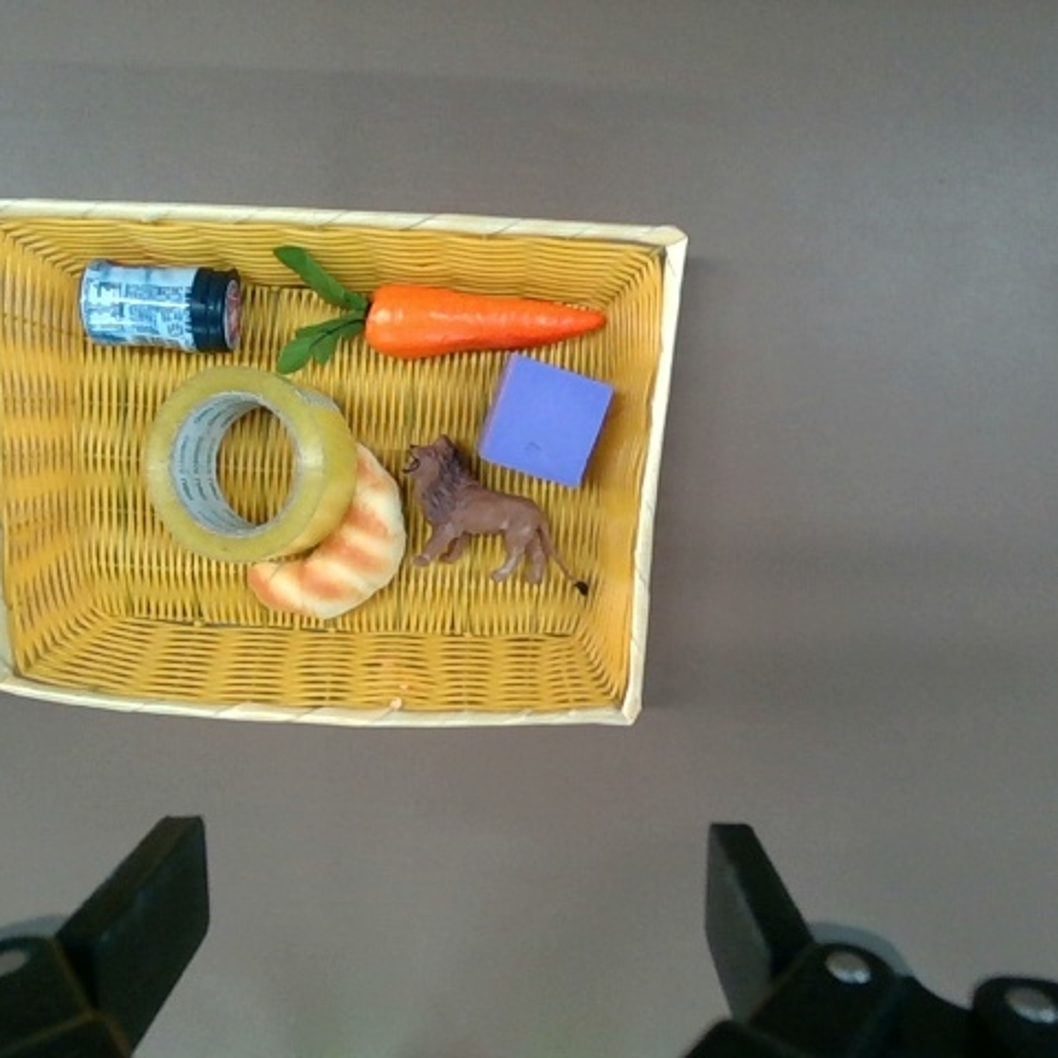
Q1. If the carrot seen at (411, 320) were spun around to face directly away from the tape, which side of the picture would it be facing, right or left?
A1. Right

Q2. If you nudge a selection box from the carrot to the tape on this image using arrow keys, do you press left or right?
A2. Left

